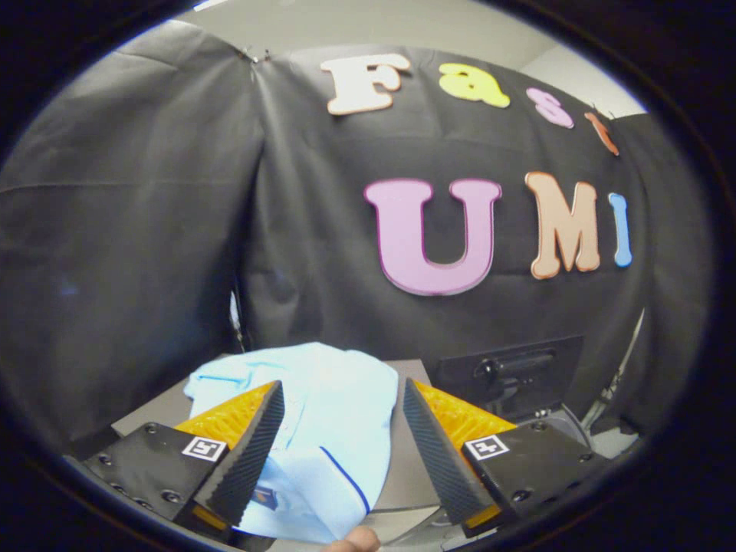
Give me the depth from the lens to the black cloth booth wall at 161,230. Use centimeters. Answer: 28.1 cm.
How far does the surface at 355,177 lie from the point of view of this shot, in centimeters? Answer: 54.1 cm.
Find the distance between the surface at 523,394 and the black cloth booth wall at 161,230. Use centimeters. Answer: 74.3 cm.
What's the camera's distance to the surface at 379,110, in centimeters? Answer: 49.9 cm.
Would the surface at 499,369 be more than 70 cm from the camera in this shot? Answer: Nope.
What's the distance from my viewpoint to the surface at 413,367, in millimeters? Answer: 371 mm.
